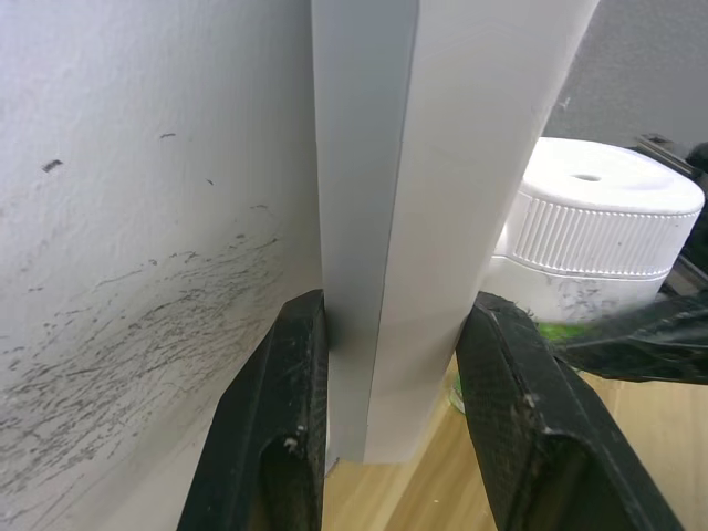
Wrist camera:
Question: Taking depth into account, what's the distance between point 331,313 and point 342,146? [meters] Round it.
Answer: 0.03 meters.

Question: Distance from point 241,293 to point 48,136? [meters] Round it.
Answer: 0.07 meters.

Question: How far back from the lens is point 166,382? [meters] Round it.
Answer: 0.12 meters.

Question: Looking at this photo, what's the depth of point 342,146? [meters] Round it.
Answer: 0.06 meters.

Question: Determine the distance from point 479,162 to point 166,382. [meters] Round it.
Answer: 0.10 meters.

